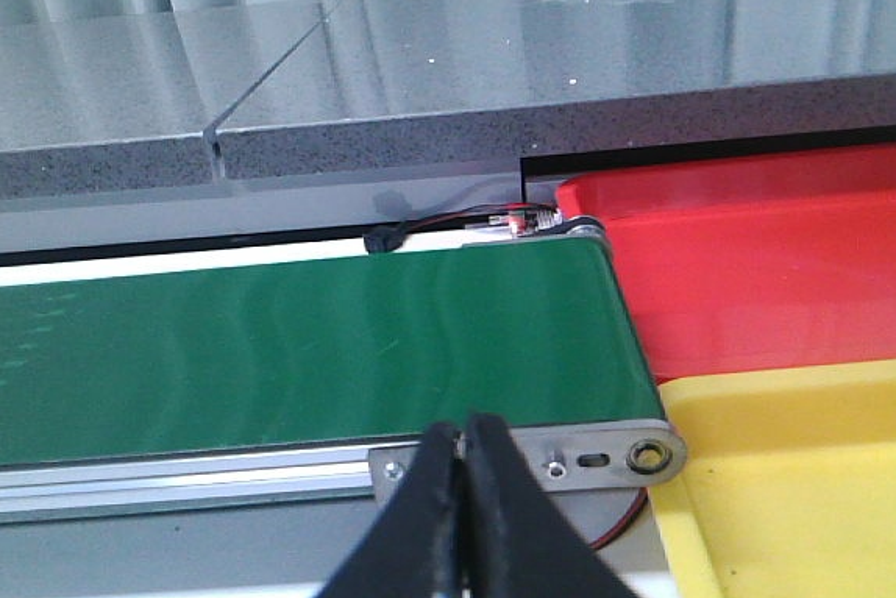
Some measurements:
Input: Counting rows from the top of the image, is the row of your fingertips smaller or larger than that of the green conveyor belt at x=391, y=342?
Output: larger
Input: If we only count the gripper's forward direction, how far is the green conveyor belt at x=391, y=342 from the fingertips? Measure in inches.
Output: 8.3 inches
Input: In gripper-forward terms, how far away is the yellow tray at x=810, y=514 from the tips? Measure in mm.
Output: 166 millimetres
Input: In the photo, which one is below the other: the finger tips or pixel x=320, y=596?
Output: pixel x=320, y=596
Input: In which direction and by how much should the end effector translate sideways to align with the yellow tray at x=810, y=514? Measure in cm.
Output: right by 14.1 centimetres
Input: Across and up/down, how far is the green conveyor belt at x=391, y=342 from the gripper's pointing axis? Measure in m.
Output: left by 0.034 metres; down by 0.080 metres
